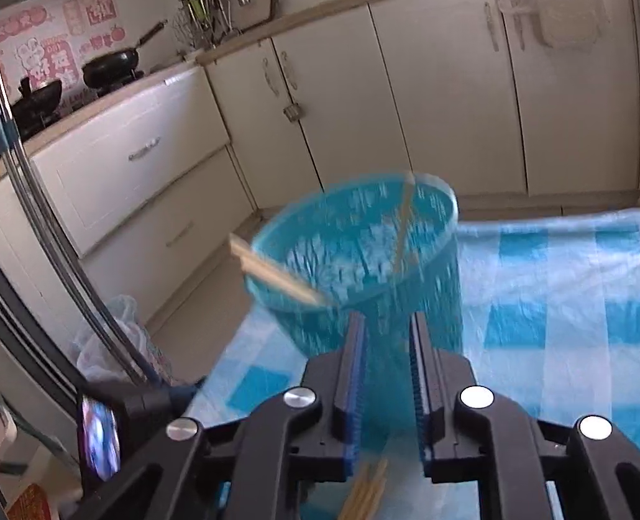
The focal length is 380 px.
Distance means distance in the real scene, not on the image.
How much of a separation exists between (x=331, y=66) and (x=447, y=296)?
109.1cm

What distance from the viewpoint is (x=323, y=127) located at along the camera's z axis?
125.7cm

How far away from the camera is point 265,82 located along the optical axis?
1242mm

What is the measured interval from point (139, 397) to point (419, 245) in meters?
0.199

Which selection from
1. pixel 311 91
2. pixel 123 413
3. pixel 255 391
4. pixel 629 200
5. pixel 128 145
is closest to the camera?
pixel 123 413

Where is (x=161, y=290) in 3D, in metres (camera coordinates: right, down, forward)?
(-0.571, 0.114, 1.283)

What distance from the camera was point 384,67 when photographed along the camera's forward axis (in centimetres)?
102.1

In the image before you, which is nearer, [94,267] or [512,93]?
[512,93]

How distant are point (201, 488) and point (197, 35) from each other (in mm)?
2068

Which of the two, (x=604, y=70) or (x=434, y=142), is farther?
(x=434, y=142)

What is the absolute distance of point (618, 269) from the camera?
29.0 centimetres

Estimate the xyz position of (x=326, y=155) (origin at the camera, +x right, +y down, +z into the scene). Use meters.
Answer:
(0.018, -0.370, 1.331)

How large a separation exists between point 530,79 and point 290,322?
3.234ft

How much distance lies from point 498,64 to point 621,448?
41.80 inches

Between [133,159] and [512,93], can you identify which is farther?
[133,159]

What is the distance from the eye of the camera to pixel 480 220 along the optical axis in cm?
115.5

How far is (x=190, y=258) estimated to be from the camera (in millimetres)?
1399

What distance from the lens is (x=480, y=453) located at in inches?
2.57

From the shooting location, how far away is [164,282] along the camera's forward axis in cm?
129.2

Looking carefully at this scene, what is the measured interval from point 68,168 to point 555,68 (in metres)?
1.382

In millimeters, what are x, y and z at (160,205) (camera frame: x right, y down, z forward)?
(-566, -179, 1253)

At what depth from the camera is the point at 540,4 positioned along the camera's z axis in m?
0.603

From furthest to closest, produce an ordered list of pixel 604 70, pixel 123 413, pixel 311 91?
1. pixel 311 91
2. pixel 604 70
3. pixel 123 413
